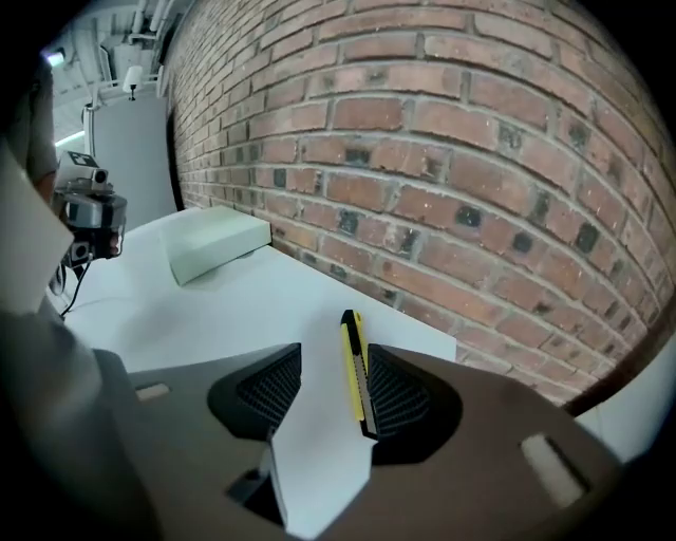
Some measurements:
Can you tell if the box located at x=210, y=242 is more than 14 centimeters away from the camera? Yes or no?
=> Yes.
How far off is point x=271, y=367 from whoever took this picture?
=> Around 6.4 centimeters.
Would you say the knife located at x=354, y=364 or point x=244, y=176 is farther from the camera?
=> The more distant is point x=244, y=176.
If I'm looking through this camera, how far away is point x=306, y=391?
=> It's 15.4 centimeters away.
Please tell me whether point x=262, y=227 or point x=307, y=362 is farther from the camera.
=> I'd go with point x=262, y=227.
Say the depth of point x=339, y=367.
=> Looks like 18.2 centimeters.
